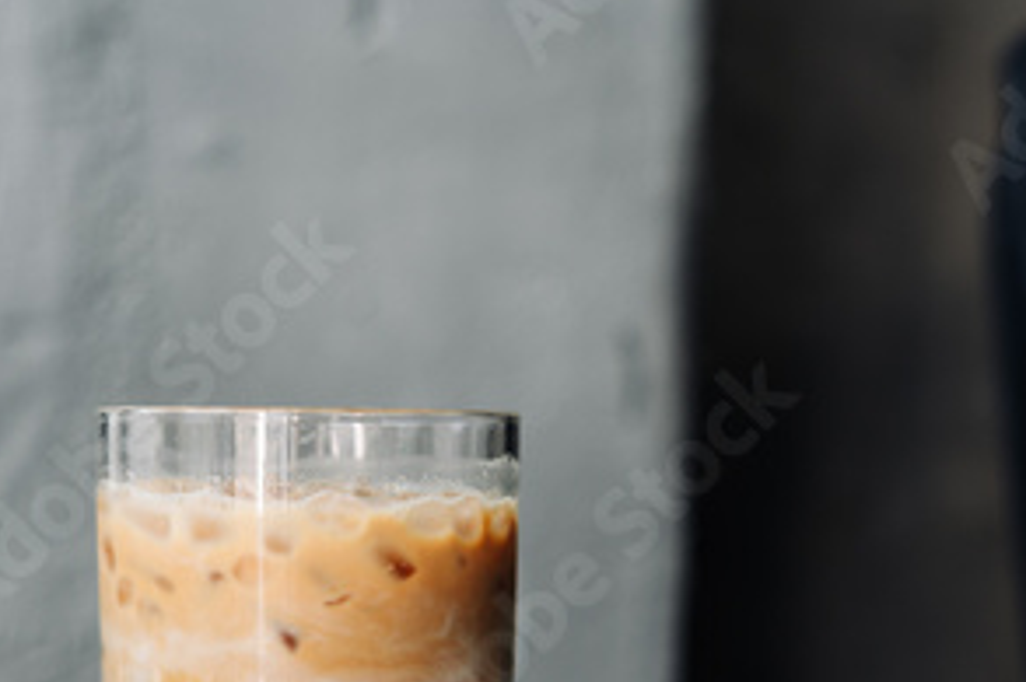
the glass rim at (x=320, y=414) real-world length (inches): 3.3
